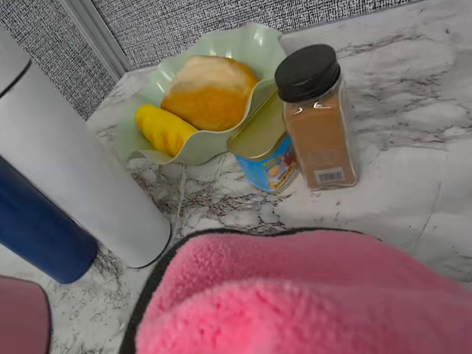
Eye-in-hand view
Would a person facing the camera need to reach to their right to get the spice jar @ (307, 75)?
No.
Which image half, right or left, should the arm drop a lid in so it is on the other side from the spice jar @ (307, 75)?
Left.
